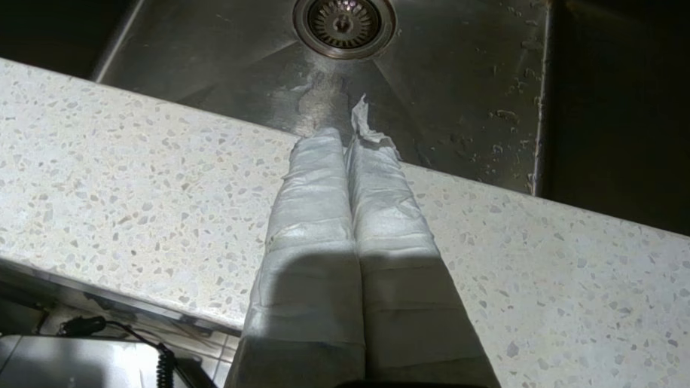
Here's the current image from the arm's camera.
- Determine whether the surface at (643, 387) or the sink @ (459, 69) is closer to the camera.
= surface at (643, 387)
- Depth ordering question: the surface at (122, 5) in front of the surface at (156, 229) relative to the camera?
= no
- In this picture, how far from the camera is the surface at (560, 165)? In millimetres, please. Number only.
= 487
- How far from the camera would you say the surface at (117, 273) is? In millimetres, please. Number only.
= 199
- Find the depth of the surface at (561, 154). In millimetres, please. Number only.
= 489
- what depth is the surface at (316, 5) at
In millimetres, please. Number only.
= 577
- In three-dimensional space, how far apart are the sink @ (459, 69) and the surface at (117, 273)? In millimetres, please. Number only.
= 461
